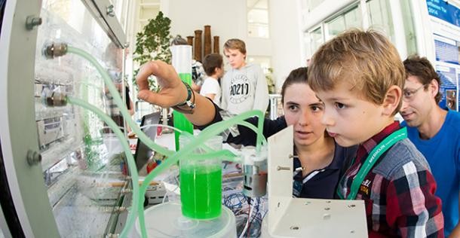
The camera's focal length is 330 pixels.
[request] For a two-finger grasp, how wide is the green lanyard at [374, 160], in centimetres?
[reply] I'd say 2.3 centimeters.
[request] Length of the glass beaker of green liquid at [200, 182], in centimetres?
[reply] It measures roughly 12.3 centimeters.
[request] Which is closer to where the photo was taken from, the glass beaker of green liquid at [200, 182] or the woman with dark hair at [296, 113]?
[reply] The glass beaker of green liquid, by the look of it.
